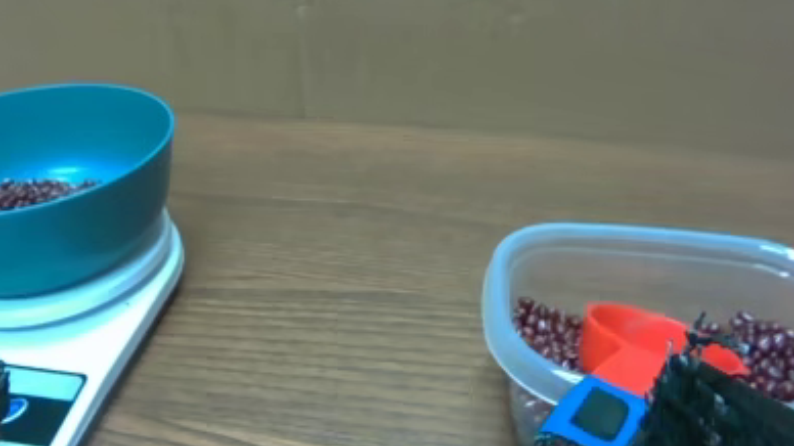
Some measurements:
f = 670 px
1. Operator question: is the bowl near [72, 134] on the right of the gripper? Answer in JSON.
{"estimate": false}
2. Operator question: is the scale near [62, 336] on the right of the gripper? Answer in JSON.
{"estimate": false}
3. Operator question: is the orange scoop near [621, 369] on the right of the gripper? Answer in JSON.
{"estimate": true}
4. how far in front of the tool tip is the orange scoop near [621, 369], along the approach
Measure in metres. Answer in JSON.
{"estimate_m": 0.116}
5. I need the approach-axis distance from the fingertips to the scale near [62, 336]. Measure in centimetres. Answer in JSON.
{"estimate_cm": 19.9}
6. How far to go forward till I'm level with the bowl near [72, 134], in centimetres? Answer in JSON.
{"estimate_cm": 34.2}
